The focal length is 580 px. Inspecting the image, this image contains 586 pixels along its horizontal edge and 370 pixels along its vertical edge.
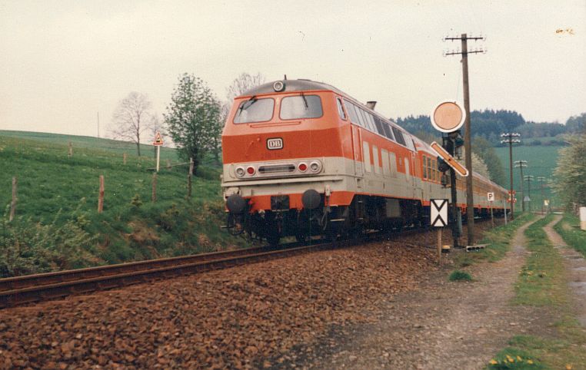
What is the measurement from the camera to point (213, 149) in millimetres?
34062

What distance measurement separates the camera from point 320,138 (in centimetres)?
1319

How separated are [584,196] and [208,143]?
116 ft

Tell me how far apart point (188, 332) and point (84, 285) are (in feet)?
8.45

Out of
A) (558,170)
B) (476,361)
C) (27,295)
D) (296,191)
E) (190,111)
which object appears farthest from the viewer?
(558,170)

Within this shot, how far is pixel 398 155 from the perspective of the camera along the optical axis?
19.4m

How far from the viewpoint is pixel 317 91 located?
537 inches

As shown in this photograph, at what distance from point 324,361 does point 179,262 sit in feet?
22.5

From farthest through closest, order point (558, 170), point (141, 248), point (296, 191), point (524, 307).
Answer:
1. point (558, 170)
2. point (141, 248)
3. point (296, 191)
4. point (524, 307)

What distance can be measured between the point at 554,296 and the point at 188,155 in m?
25.6

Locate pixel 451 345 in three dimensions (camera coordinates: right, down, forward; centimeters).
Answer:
(191, 194, 708)

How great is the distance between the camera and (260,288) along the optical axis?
8.88 metres

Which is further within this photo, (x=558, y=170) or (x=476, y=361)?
(x=558, y=170)

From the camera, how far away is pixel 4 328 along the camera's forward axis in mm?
5766

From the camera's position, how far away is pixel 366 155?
15234mm

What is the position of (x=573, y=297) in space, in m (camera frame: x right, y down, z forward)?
(4.73, 1.90, 9.88)

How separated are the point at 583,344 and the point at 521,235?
27.0 m

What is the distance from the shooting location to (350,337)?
7.64 metres

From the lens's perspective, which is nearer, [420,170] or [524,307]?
[524,307]

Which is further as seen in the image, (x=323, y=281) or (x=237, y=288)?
(x=323, y=281)

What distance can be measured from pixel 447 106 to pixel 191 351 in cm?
1233

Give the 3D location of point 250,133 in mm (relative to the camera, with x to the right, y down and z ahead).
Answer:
(-988, -1202, 13539)

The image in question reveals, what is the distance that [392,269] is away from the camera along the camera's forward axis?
1305cm
